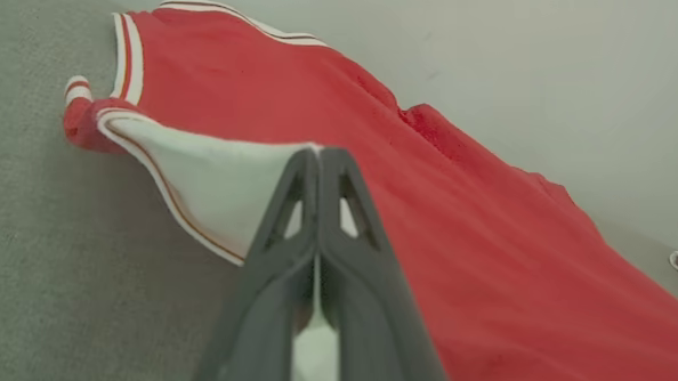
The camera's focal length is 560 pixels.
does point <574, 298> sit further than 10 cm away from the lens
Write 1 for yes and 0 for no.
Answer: 1
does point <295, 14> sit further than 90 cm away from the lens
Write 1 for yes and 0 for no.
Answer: 0
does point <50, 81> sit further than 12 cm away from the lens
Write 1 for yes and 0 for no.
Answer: 1
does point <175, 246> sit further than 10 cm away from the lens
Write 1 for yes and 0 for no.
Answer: 1
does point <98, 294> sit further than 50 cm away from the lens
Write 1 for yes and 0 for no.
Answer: 0
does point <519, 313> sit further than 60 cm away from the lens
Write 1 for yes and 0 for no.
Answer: 0
